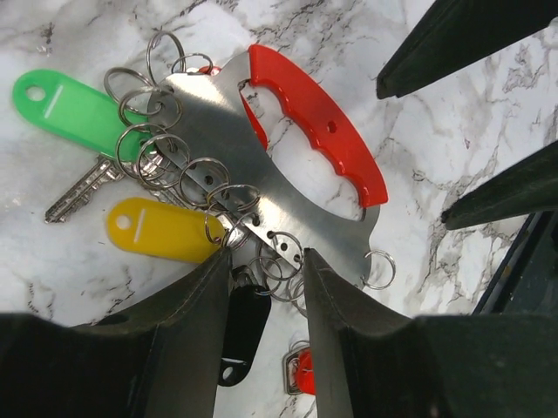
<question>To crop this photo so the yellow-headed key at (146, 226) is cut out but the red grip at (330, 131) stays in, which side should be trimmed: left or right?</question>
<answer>left</answer>
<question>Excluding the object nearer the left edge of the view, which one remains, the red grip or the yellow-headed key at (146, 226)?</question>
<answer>the red grip</answer>
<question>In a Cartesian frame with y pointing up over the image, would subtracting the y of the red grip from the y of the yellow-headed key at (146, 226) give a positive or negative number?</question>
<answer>negative</answer>
